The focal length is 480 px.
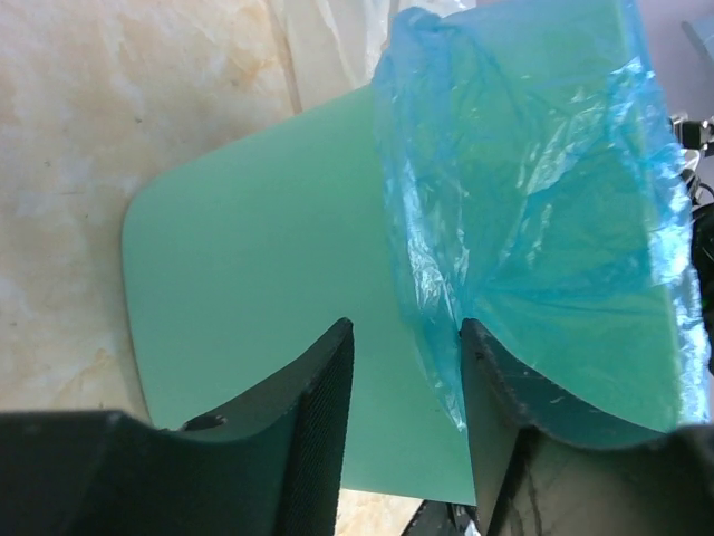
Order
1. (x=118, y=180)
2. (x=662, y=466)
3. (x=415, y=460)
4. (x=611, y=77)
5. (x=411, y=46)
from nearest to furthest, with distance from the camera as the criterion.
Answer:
(x=662, y=466) → (x=611, y=77) → (x=411, y=46) → (x=415, y=460) → (x=118, y=180)

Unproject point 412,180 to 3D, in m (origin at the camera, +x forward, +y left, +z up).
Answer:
(0.144, -0.017, 0.026)

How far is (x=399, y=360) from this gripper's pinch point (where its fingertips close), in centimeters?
2.3

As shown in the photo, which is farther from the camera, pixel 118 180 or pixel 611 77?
pixel 118 180

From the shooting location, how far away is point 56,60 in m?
0.267

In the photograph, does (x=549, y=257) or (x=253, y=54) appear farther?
(x=253, y=54)

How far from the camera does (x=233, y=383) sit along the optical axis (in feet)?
0.752

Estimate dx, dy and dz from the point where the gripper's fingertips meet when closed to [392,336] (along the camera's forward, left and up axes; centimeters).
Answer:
(1.9, 0.3, -0.4)

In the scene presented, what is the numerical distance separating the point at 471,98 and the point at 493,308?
0.209 feet

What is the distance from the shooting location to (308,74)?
44.0cm

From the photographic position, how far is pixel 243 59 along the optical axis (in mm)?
393

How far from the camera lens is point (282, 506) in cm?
6.6

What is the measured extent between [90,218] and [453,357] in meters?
0.216

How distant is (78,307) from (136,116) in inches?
4.71

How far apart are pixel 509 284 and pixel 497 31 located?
75 mm

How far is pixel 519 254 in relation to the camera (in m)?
0.139

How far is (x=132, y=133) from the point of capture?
0.979 ft

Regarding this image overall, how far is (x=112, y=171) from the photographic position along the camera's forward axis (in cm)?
28.4

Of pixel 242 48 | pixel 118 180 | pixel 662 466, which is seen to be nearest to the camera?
pixel 662 466

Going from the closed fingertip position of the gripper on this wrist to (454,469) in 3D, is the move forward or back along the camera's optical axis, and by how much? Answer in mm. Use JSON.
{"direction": "forward", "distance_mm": 31}

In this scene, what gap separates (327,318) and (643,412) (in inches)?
4.39

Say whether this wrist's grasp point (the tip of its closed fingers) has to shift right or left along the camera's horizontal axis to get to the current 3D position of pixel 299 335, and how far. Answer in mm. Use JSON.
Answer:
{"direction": "left", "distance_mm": 38}

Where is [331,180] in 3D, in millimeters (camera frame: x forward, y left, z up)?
(180, 9, 32)

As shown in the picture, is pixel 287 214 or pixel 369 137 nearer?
pixel 369 137

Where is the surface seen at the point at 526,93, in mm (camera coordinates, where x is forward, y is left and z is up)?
(133, -48, 50)

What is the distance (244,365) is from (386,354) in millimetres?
80

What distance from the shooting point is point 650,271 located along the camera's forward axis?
0.413 feet
